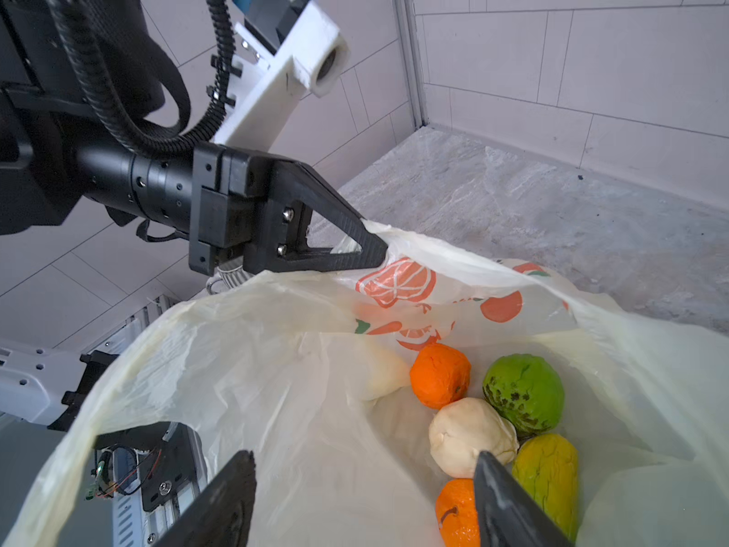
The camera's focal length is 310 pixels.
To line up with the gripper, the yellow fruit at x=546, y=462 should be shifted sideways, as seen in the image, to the left.
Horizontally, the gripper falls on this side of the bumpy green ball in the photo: left
